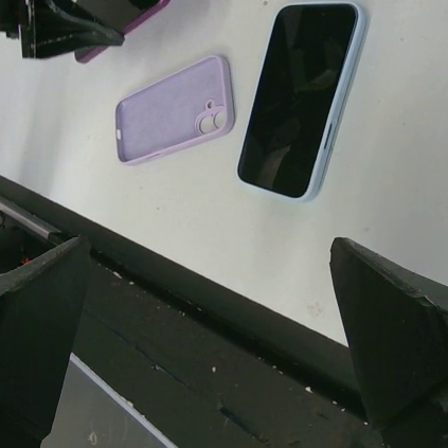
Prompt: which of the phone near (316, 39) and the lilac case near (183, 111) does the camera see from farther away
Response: the lilac case

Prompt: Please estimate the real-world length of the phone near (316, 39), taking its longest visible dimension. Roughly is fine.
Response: around 147mm

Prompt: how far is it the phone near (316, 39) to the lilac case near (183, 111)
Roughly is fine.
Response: around 146mm

